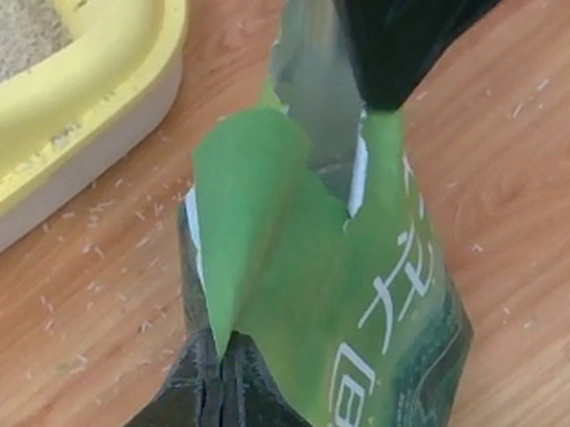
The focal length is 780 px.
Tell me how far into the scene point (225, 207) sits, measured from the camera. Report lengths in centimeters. 13.6 centimeters
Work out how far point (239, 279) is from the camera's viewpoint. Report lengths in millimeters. 131 millimeters
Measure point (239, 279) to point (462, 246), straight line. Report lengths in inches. 13.1 inches
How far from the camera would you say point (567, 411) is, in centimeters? 40.6 centimeters
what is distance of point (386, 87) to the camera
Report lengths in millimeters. 233 millimeters
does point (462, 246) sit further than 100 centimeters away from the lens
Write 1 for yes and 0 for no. 0
